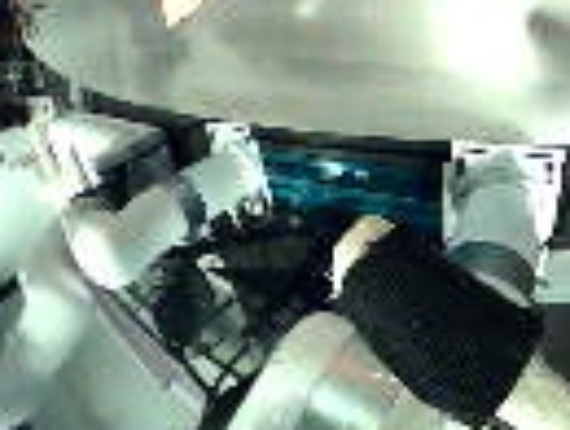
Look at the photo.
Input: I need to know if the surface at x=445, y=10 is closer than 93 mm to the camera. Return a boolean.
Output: false
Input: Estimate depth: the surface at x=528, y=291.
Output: approx. 234 mm
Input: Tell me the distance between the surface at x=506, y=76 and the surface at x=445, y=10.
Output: approx. 75 mm
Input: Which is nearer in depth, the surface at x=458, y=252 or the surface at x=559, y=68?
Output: the surface at x=559, y=68
